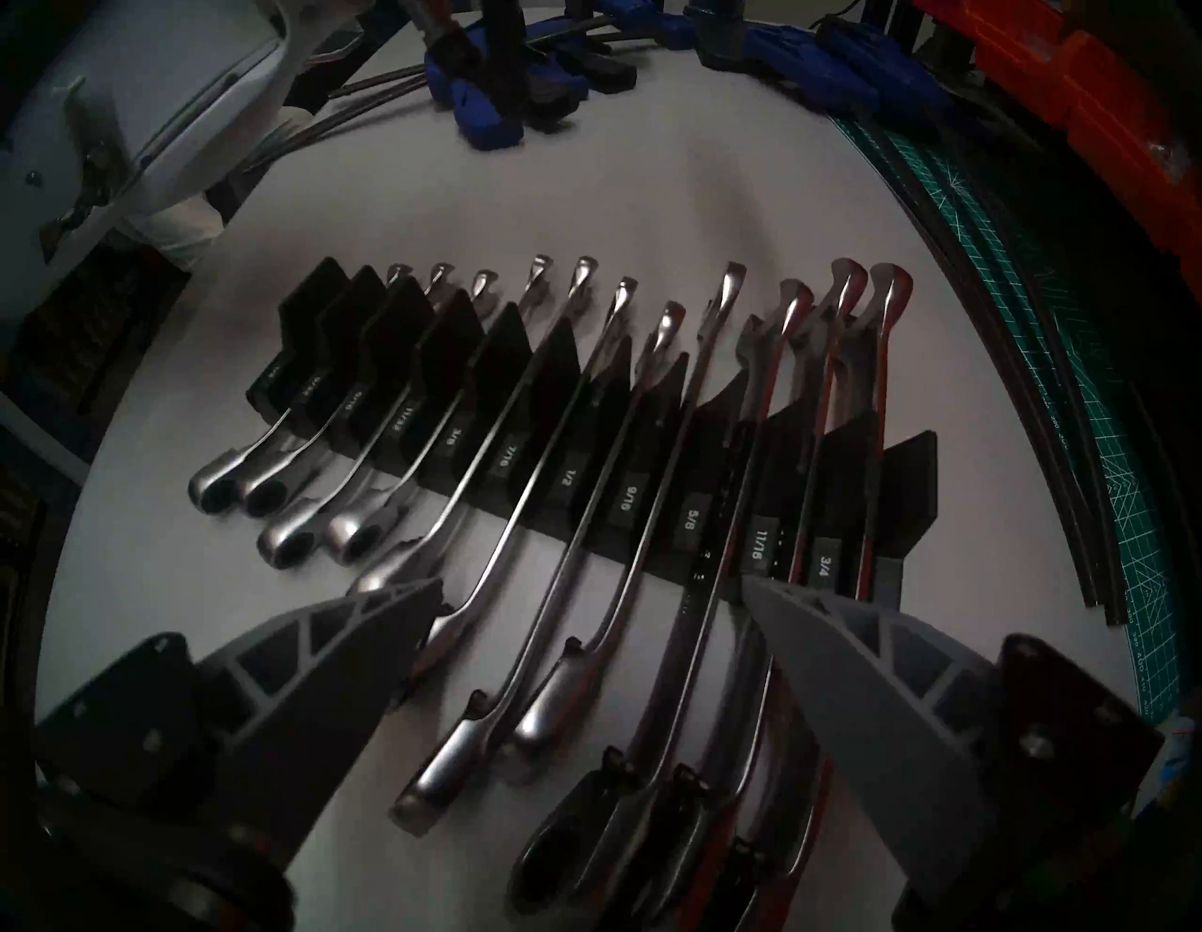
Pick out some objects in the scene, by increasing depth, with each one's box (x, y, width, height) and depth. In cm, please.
1. silver ratcheting wrench: [508, 289, 304, 626], 9.0 cm
2. silver ratcheting wrench: [738, 263, 175, 669], 9.5 cm
3. silver ratcheting wrench: [644, 258, 224, 666], 10.6 cm
4. silver ratcheting wrench: [391, 302, 294, 533], 10.8 cm
5. silver ratcheting wrench: [498, 263, 248, 518], 11.1 cm
6. silver ratcheting wrench: [257, 256, 294, 313], 12.8 cm
7. silver ratcheting wrench: [323, 255, 229, 311], 13.0 cm
8. silver ratcheting wrench: [348, 257, 248, 336], 13.0 cm
9. silver ratcheting wrench: [188, 264, 224, 250], 13.5 cm
10. silver ratcheting wrench: [235, 270, 261, 248], 13.7 cm
11. blue clamp: [424, 24, 165, 127], 24.8 cm
12. blue clamp: [816, 17, 138, 110], 25.5 cm
13. blue clamp: [743, 23, 137, 90], 29.5 cm
14. blue clamp: [654, 14, 43, 37], 34.6 cm

